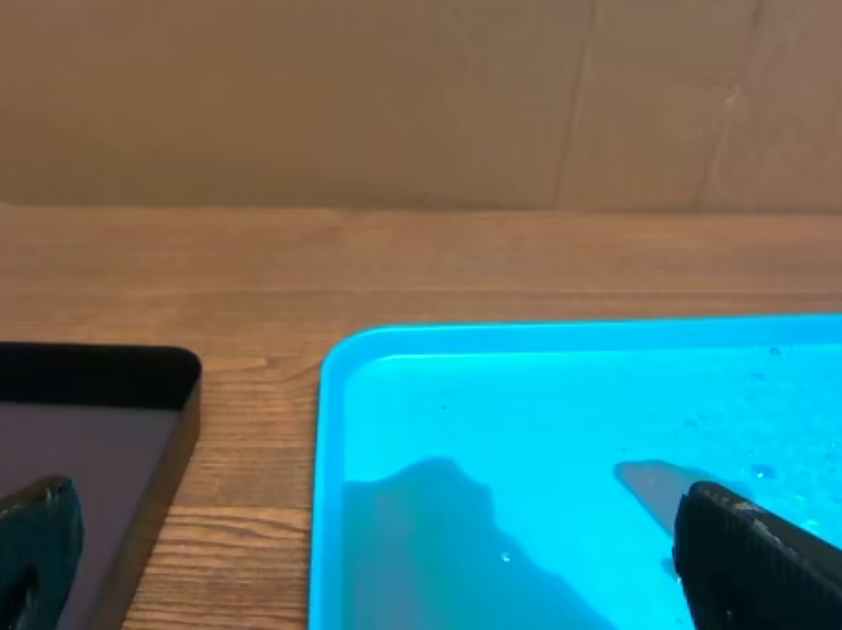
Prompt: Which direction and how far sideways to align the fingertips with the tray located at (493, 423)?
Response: 2.5in to the right

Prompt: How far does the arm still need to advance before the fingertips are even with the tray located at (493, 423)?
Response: approx. 8.2in

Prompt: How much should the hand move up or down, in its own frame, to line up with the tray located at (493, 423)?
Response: 5.8in down

